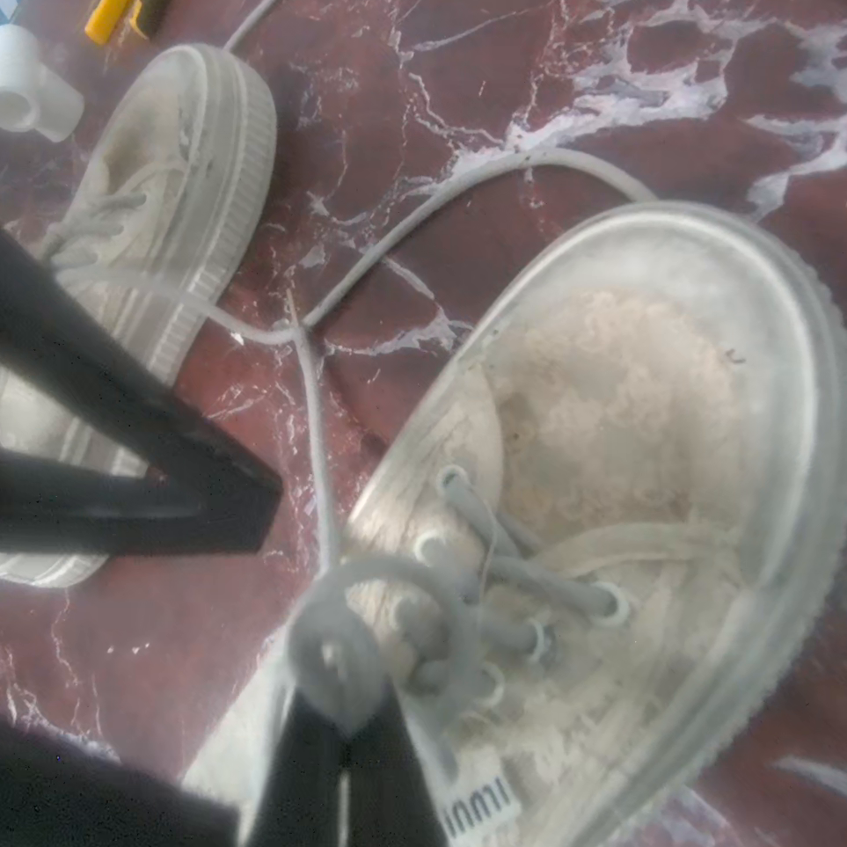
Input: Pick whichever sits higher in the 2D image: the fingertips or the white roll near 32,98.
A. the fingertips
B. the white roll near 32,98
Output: B
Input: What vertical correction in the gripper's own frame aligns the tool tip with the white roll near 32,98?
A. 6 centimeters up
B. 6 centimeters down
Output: A
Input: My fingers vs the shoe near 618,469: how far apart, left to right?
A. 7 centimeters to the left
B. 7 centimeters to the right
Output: B
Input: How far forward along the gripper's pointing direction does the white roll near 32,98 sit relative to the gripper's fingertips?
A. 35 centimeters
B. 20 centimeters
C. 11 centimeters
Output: A
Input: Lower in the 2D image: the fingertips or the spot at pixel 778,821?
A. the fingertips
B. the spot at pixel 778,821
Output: B
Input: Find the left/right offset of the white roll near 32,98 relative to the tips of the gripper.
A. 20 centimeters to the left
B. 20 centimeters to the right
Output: A
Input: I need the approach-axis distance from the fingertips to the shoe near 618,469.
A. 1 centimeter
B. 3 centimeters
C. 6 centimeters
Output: C
